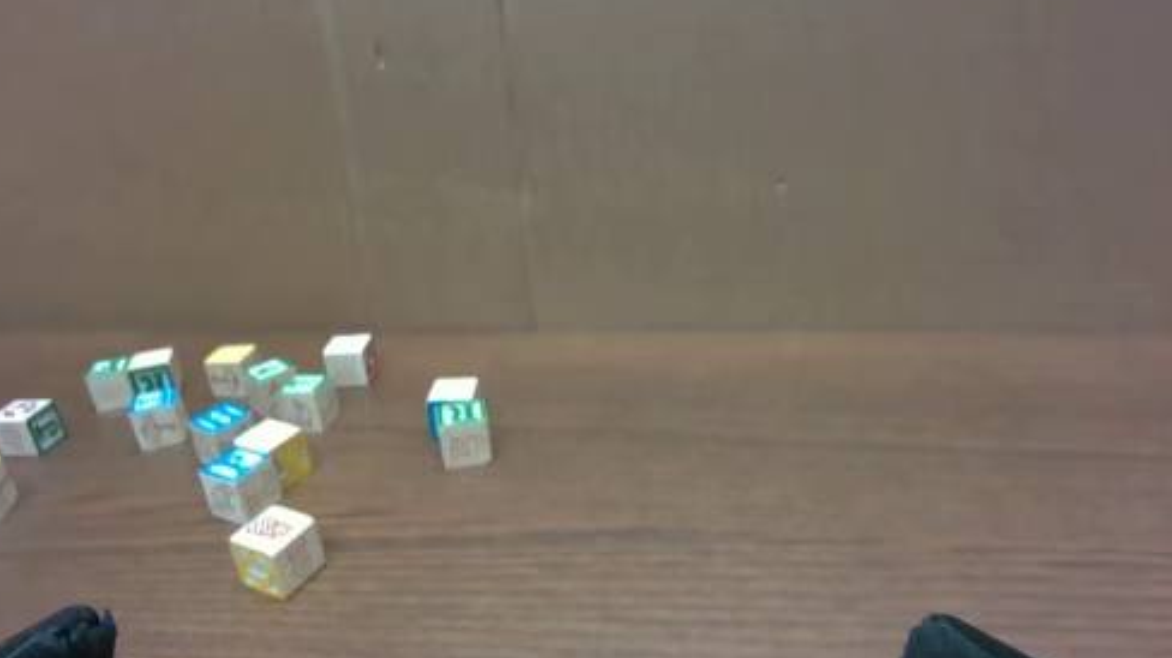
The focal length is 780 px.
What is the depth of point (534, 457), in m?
0.477
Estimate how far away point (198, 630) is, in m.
0.368
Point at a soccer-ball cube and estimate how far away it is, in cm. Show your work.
Pixel: (274, 546)
Endpoints: (241, 580), (312, 523)
Size in the image = sqrt((312 - 241)^2 + (580 - 523)^2) = 91 px
Physical size ≈ 4.6 cm
Depth = focal length * physical size / size in the image = 780 * 4.6 / 91 = 39.4 cm
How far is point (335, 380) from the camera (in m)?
0.587
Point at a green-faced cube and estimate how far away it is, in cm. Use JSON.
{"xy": [27, 428], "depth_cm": 52.8}
